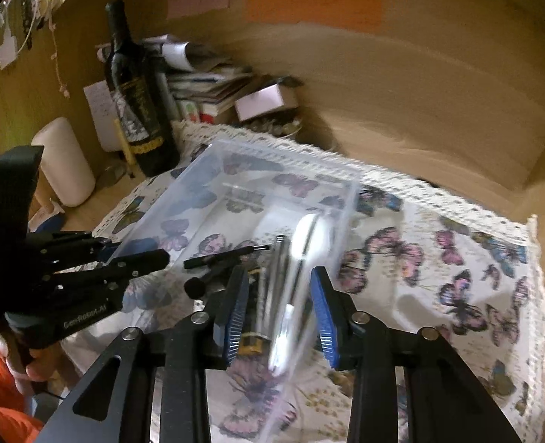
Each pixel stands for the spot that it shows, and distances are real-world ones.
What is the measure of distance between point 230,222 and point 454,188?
0.358 meters

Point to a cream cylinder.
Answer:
[64, 163]

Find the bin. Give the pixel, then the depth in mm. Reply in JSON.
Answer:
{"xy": [246, 155], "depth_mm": 242}

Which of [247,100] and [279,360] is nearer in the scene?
[279,360]

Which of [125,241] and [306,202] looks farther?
[306,202]

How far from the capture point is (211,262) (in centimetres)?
21.9

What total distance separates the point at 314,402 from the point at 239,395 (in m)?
0.059

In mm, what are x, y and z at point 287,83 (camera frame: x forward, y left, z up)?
(297, -21, 200)

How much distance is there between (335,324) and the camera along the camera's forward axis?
0.246 feet

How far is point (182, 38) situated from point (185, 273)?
41.4cm

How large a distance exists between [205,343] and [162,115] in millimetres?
325

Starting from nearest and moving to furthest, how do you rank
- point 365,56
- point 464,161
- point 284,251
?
point 284,251, point 365,56, point 464,161

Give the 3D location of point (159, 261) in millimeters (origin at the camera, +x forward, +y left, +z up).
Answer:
(171, 91, -32)

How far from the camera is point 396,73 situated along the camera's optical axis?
238 millimetres

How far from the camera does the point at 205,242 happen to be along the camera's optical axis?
24.2 cm

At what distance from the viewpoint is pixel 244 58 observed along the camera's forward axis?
1.041 ft

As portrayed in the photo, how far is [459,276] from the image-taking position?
199mm

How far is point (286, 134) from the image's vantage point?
1.031 feet

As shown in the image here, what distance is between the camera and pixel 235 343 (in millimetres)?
76
